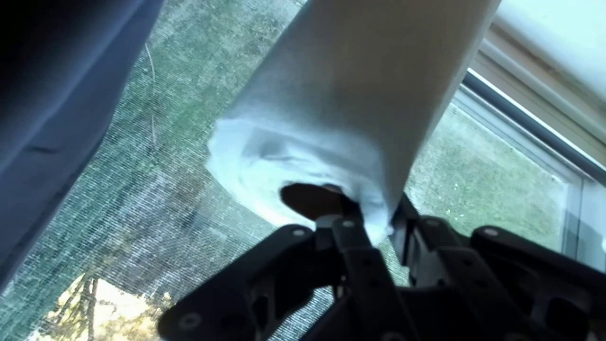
How far does the camera sit from the surface at (54, 211)?

15 cm

Estimate the distance from the camera to the surface at (450, 114).

38 cm

Range to the surface at (14, 306)?

21 cm

